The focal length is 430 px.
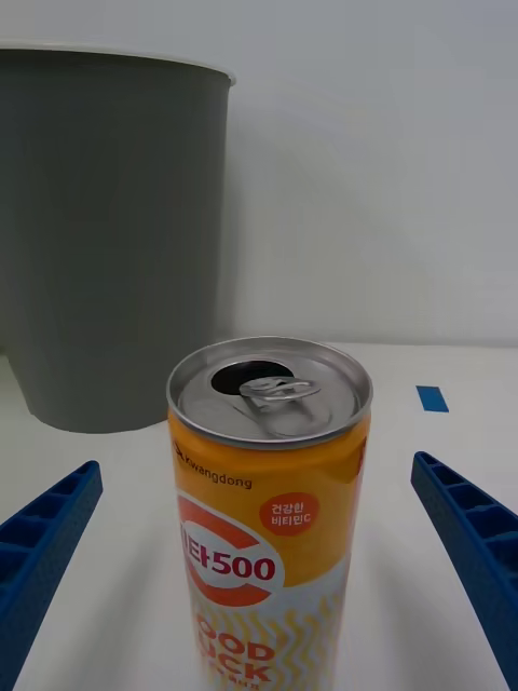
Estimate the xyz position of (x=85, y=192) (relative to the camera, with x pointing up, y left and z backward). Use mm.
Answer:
(84, 91, -227)

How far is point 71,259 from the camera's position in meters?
0.243

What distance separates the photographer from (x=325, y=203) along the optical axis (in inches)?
15.50

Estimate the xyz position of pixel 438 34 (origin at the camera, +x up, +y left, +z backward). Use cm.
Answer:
(24.7, -14.4, -32.9)

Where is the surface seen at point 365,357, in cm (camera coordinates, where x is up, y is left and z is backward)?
(-0.9, -10.7, -41.2)

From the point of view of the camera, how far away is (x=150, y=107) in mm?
220

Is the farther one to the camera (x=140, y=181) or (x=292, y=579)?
(x=140, y=181)

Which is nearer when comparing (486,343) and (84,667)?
(84,667)

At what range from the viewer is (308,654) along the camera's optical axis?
0.391 ft

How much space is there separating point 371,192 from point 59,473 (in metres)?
0.340

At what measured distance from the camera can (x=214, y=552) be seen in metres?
0.104

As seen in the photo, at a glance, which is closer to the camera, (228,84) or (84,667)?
(84,667)

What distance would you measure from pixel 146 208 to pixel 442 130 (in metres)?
0.271

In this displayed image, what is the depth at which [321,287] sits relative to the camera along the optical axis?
1.410 ft

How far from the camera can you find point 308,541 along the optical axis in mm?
98

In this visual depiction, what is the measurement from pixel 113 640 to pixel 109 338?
16.4 centimetres

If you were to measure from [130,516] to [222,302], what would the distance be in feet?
0.852

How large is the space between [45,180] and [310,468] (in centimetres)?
21.1

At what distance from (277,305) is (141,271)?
0.205m

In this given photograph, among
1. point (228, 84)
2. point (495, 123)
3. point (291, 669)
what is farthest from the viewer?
point (495, 123)

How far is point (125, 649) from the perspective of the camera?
17.1cm

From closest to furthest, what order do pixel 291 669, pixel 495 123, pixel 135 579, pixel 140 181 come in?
pixel 291 669 < pixel 135 579 < pixel 140 181 < pixel 495 123

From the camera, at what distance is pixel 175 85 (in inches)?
8.81
